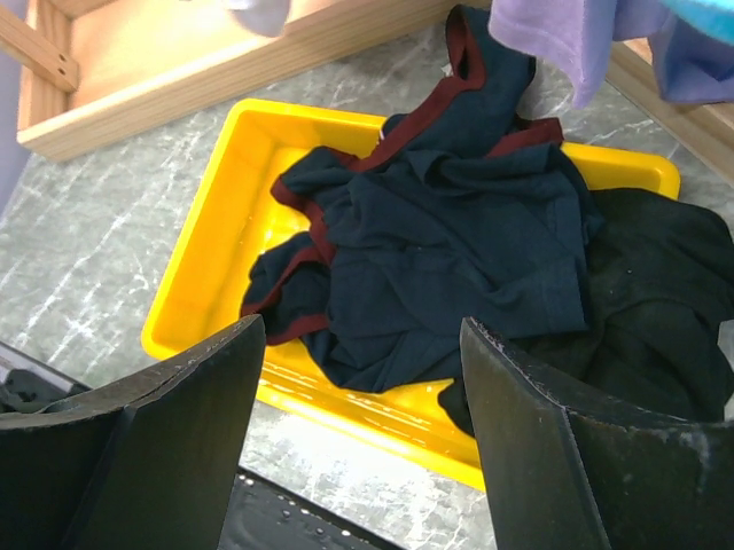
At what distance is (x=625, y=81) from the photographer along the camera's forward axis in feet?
1.206

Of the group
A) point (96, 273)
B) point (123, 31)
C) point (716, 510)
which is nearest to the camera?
point (716, 510)

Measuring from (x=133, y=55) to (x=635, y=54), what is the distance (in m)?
0.561

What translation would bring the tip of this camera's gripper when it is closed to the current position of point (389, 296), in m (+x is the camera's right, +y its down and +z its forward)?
(0.016, 0.000, 0.194)

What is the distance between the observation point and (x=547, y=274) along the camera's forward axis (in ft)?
0.953

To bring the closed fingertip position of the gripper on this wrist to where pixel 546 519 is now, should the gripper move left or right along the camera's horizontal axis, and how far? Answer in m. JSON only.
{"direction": "right", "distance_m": 0.034}

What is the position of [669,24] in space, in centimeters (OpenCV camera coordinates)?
(16.0, -13.5, 24.2)

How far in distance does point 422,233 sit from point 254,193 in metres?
0.206

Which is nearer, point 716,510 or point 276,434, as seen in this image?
point 716,510

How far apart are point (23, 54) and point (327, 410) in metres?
0.556

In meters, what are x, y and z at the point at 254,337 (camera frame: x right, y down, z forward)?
(-0.037, 0.020, 0.137)

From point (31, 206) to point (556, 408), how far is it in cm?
67.7

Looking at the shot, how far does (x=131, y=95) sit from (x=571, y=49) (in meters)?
0.447

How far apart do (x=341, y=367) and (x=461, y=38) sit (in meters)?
0.300

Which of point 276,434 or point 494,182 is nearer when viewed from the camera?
point 494,182

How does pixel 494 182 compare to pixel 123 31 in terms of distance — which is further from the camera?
pixel 123 31

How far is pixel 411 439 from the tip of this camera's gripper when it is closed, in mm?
192

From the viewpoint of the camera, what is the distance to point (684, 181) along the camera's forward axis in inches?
13.83

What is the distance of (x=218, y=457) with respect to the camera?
4.23 inches

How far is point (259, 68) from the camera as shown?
0.470m

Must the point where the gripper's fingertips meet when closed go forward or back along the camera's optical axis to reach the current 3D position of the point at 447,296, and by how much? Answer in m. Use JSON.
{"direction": "forward", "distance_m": 0.176}

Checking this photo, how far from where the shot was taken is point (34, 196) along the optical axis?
1.837ft

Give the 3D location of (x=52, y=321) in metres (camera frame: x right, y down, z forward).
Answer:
(-0.364, 0.055, 0.502)

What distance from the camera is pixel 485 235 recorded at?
33.4 cm

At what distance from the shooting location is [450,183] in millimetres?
334

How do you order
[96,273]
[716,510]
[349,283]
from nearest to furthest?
[716,510] → [349,283] → [96,273]

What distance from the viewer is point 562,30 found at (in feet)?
0.735
